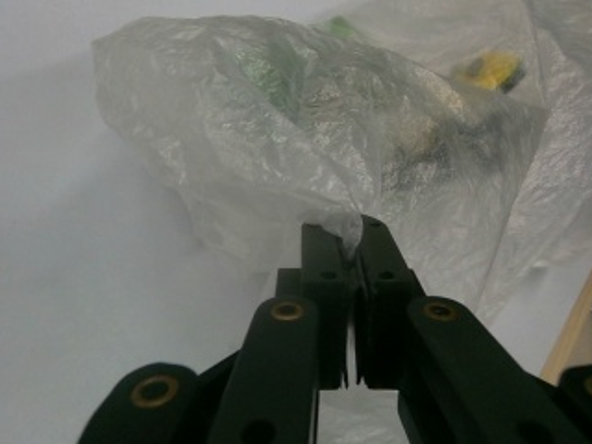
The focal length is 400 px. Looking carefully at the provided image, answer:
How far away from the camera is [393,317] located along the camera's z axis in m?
0.08

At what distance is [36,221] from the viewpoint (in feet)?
0.62

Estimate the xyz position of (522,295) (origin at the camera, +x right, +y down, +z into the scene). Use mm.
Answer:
(171, 55, 299)

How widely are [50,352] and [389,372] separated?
158 mm

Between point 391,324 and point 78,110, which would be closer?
point 391,324

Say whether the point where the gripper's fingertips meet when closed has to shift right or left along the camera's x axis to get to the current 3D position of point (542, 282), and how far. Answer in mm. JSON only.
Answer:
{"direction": "right", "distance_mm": 184}

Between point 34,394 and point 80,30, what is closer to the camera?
point 34,394

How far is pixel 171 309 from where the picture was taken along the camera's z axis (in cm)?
20.0

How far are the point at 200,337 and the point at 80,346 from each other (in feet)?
0.17

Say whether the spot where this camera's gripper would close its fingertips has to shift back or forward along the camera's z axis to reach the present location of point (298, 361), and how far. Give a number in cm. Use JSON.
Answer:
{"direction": "back", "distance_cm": 5.5}

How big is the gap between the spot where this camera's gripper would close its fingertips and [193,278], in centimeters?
11.8

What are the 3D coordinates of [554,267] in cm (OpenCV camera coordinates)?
(21.2, 3.7, 32.5)

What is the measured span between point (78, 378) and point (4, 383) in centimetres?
2.7

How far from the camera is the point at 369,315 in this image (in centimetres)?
7.8

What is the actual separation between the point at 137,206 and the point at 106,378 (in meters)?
0.09

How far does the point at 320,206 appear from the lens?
0.345ft

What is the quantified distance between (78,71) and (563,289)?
14.86 inches

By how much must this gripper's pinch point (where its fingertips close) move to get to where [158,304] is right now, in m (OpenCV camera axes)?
(-0.079, 0.033, 0.085)

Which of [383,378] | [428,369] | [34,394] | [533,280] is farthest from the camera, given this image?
[533,280]

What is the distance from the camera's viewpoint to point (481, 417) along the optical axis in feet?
0.15

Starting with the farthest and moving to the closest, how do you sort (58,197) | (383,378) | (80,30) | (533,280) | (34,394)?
(533,280) > (80,30) > (58,197) > (34,394) > (383,378)

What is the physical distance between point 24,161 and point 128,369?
0.370ft

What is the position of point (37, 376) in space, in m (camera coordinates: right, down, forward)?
(-0.109, 0.065, 0.169)

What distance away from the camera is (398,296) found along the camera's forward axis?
0.250 ft

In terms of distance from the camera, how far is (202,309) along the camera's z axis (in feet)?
0.68

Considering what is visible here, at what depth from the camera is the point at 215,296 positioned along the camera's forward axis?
211 millimetres
